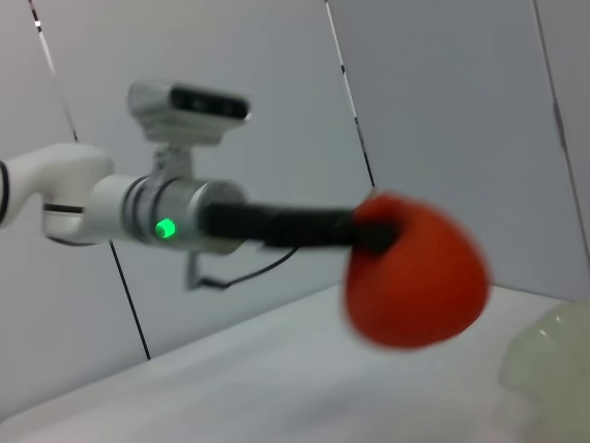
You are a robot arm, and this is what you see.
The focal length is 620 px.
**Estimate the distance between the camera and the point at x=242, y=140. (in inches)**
35 inches

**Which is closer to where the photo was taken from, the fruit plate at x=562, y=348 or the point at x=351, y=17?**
The fruit plate at x=562, y=348

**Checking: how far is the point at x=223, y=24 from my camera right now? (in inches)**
34 inches

